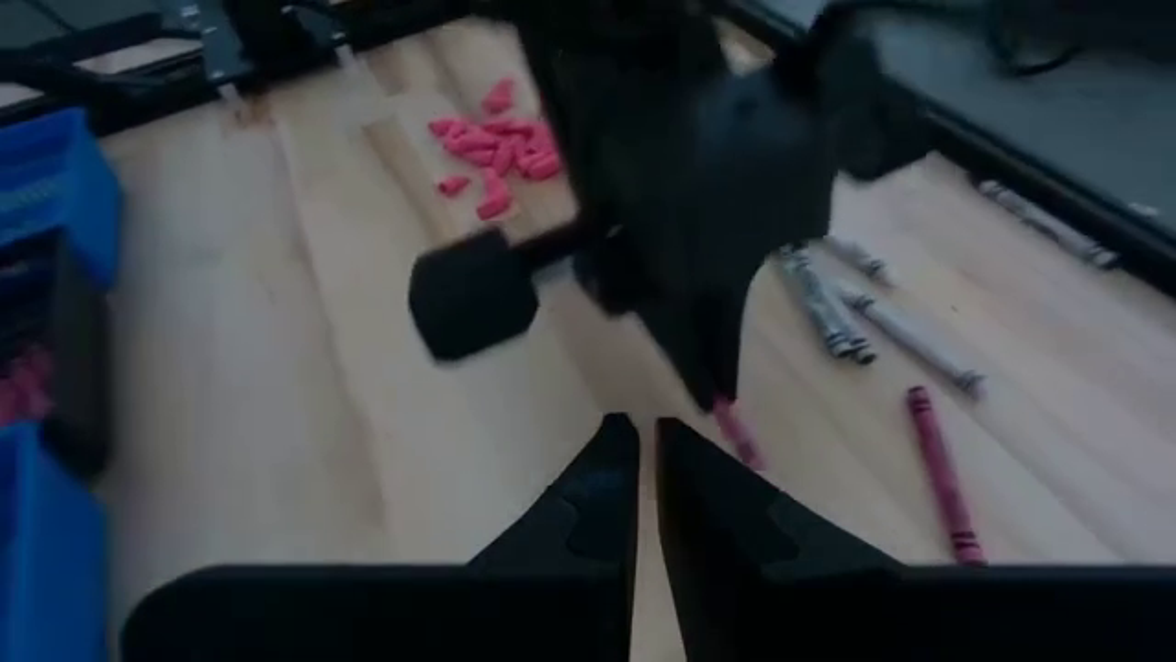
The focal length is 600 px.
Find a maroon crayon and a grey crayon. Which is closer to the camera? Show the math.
Maroon crayon: at (945, 480), depth ~ 24.7 cm
Grey crayon: at (888, 319), depth ~ 29.7 cm
Depths: 24.7 < 29.7
Closer: maroon crayon
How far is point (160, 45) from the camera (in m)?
0.61
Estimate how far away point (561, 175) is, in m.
0.41
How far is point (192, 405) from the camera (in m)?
0.32
